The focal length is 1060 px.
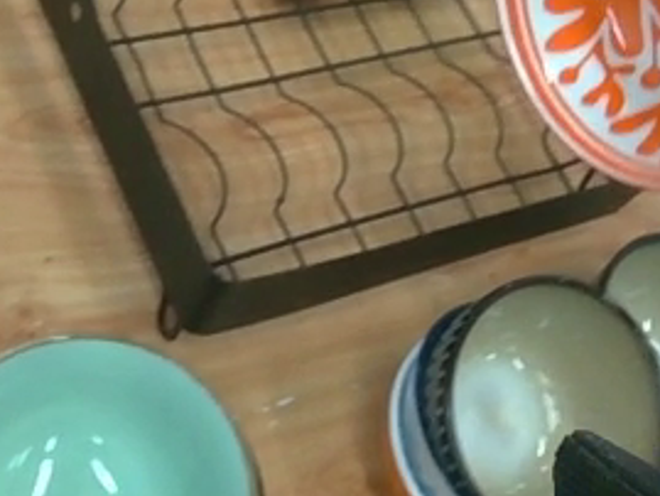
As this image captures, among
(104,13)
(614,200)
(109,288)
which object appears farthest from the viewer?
(614,200)

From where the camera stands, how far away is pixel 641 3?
33.4cm

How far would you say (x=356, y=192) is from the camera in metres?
0.551

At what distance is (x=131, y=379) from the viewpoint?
15.48 inches

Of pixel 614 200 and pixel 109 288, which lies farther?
pixel 614 200

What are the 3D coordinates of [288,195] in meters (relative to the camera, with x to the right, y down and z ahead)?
(-0.022, -0.026, 0.538)

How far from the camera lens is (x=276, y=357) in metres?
0.500

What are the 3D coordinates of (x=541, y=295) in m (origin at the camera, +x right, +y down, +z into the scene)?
(0.086, 0.021, 0.450)

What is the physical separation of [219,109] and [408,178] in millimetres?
106

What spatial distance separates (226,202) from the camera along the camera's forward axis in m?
0.524

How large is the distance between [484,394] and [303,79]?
201 millimetres

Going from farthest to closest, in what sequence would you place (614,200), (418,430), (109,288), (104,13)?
(614,200) → (104,13) → (109,288) → (418,430)

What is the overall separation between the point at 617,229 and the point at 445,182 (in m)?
0.118

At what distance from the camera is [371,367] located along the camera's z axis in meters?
0.518

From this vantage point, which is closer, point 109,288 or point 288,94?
point 109,288

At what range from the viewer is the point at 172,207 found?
0.440 meters

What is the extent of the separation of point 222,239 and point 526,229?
0.158 meters

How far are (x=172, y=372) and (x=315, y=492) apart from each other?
4.52 inches

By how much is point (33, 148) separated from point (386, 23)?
22.0 cm

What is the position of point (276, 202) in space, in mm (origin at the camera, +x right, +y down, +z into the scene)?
(-29, -22, 535)

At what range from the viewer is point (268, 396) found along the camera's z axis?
48.8cm

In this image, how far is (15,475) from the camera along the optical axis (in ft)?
1.250
